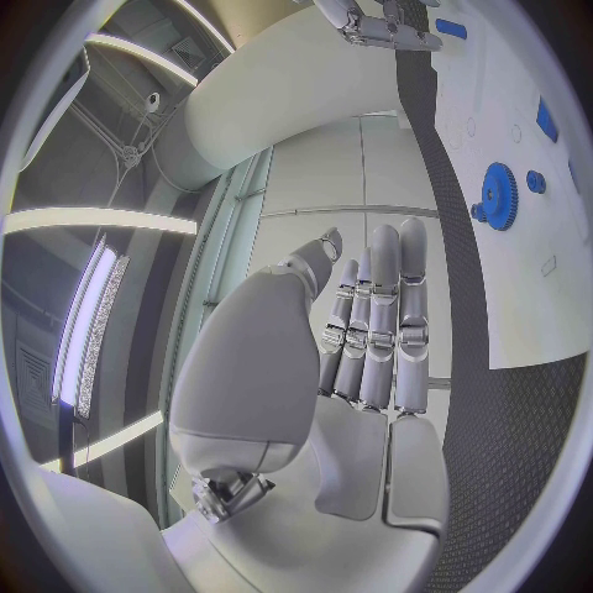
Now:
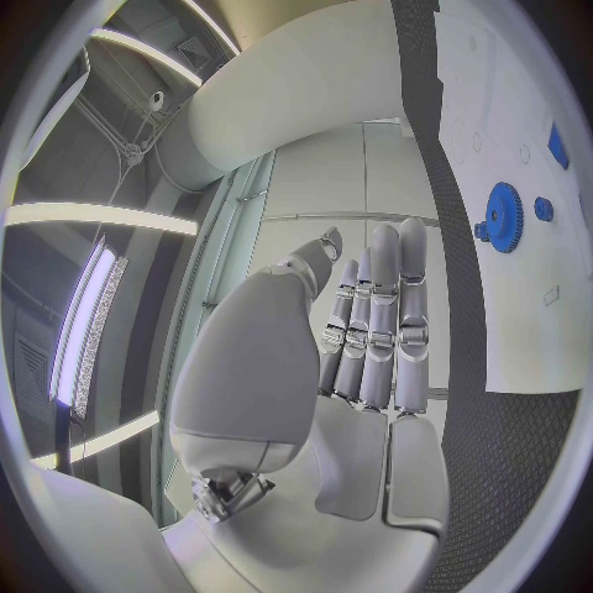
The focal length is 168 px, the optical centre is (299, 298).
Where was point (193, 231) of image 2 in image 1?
[192, 230]
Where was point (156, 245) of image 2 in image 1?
[156, 245]
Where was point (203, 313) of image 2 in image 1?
[204, 312]
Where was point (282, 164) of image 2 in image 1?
[279, 161]
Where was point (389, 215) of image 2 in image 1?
[388, 207]
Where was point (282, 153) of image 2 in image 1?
[279, 149]
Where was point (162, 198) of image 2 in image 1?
[160, 199]
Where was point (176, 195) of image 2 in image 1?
[174, 196]
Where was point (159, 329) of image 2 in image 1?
[161, 329]
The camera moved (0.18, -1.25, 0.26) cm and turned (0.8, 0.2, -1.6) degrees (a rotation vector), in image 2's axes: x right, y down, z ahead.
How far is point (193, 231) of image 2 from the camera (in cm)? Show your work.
In image 1: (192, 230)
Lens distortion: too large to triangulate
Estimated depth ≈ 126.9 cm
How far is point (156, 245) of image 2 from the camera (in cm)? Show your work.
In image 1: (156, 245)
Lens distortion: too large to triangulate
Estimated depth ≈ 137.8 cm
